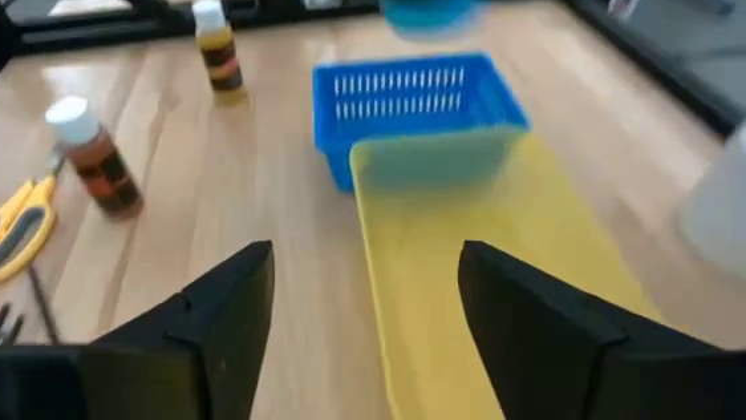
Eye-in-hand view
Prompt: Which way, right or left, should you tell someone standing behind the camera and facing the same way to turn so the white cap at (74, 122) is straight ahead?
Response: left

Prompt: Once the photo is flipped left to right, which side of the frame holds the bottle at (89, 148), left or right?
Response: right

